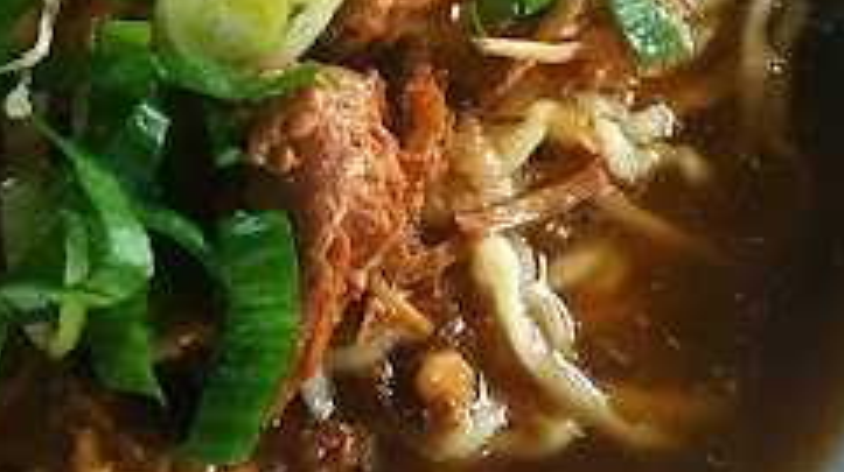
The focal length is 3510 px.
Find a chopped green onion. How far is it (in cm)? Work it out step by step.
Pixel: (246, 337)
Edge pixels: (218, 466), (274, 215)
Size in pixels = √((274 − 218)² + (466 − 215)²) = 257 px
Actual size ≈ 3.1 cm
Distance from the camera = focal length × actual size / size in pixels = 3510 × 3.1 / 257 = 42.3 cm
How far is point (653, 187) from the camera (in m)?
0.454
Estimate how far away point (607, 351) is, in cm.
44.0
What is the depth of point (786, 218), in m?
0.447
